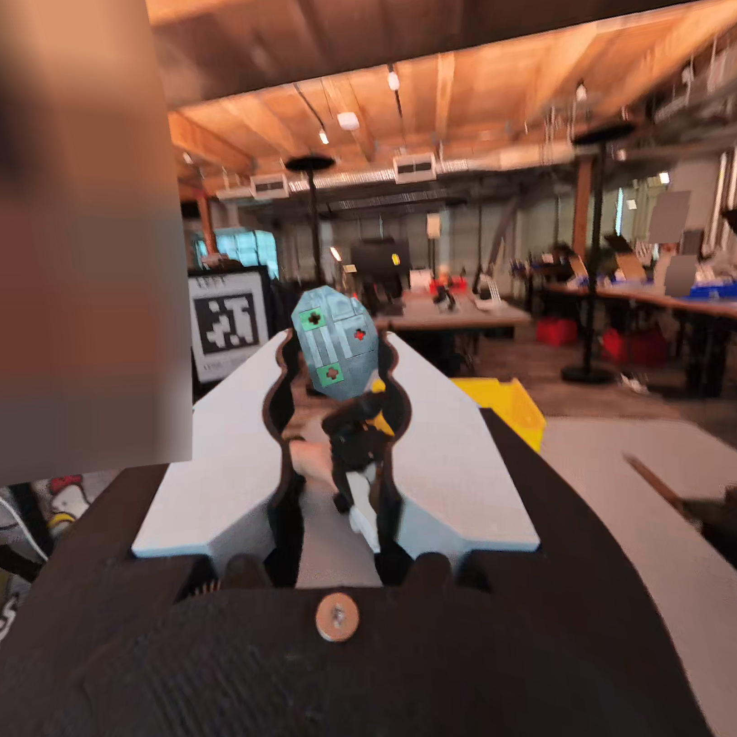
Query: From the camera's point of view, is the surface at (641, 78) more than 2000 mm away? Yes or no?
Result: Yes
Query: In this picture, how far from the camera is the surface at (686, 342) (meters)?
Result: 3.937 m
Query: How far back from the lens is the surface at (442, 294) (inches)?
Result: 82.8 in
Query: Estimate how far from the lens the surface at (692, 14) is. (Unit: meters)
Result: 3.907 m
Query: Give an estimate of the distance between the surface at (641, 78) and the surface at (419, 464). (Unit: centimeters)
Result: 682.3 cm
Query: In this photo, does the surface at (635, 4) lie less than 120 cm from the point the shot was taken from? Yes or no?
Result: No
